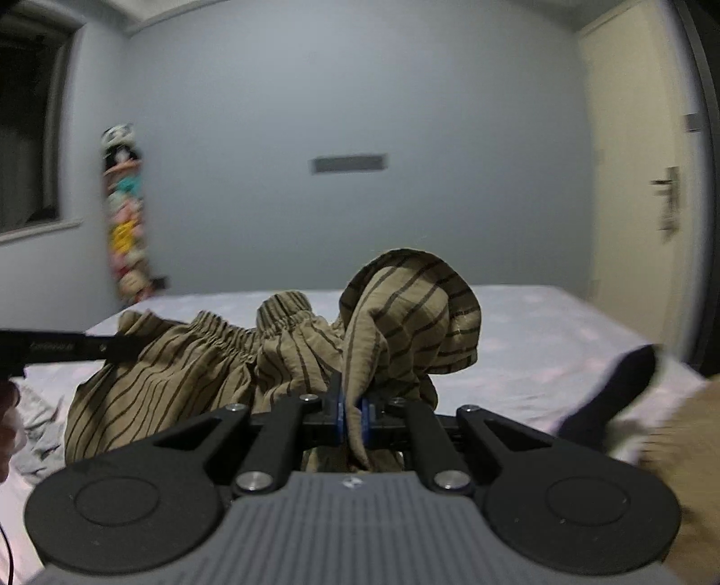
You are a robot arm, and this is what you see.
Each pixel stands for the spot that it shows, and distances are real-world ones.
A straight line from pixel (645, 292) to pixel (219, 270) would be 8.2 feet long.
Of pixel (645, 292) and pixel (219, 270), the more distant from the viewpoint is pixel (219, 270).
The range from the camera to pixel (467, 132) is 5.4 feet.
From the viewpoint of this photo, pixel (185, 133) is 5.9 feet away.
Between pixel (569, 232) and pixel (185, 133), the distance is 8.3 feet.
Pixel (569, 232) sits 5.6 feet from the camera.
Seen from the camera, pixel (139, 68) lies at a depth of 5.4 feet.
